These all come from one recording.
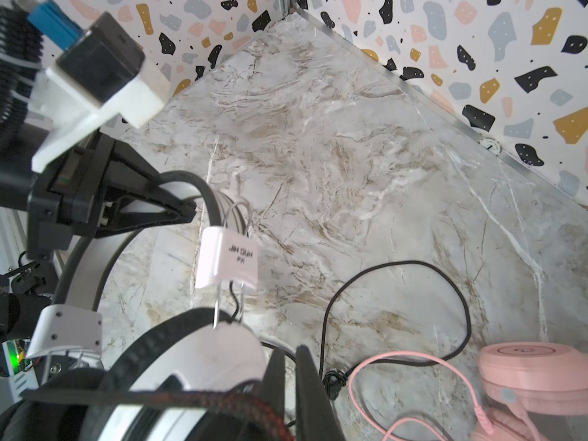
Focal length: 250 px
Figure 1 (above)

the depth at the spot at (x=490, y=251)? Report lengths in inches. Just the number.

14.9

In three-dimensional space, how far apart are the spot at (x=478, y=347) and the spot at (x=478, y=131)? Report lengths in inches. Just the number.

14.0

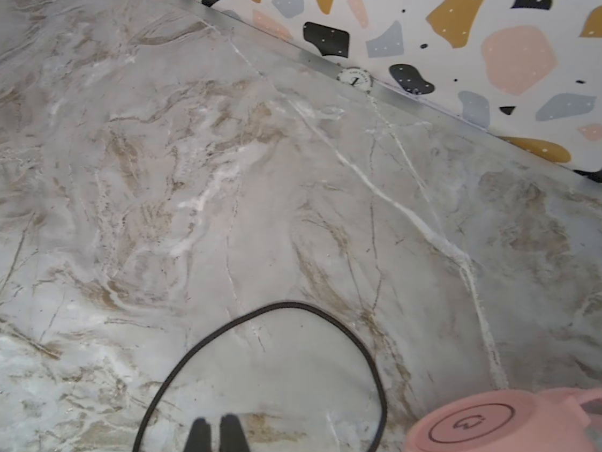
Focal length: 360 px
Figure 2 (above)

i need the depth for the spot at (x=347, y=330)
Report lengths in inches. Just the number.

12.4

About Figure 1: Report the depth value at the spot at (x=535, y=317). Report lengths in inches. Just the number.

13.6

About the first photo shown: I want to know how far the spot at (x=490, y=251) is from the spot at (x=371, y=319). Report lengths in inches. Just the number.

8.2

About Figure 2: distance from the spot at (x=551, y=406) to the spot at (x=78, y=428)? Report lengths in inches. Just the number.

12.5

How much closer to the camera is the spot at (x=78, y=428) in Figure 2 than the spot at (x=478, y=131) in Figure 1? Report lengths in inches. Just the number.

8.4

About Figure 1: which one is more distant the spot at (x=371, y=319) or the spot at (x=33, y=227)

spot at (x=371, y=319)

